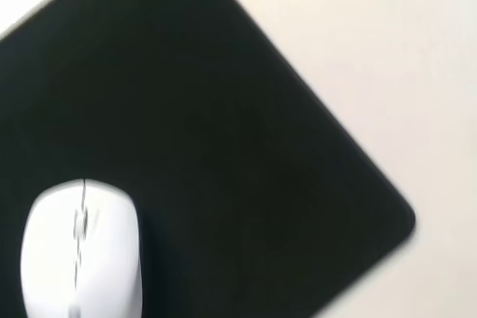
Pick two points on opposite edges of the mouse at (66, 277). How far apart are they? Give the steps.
True size ≈ 6.2 cm
Opposite edges: (20, 280), (141, 274)
Apparent size = √((141 − 20)² + (280 − 274)²) = 121 px
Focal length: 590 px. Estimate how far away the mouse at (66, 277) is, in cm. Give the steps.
Distance = focal length × true size / apparent size = 590 × 6.2 / 121 = 30.2 cm
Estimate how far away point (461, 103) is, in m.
0.390
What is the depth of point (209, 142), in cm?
36.4
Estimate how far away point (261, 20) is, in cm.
38.5
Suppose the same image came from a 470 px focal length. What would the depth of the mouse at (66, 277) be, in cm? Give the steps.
Distance = focal length × true size / apparent size = 470 × 6.2 / 121 = 24.1 cm
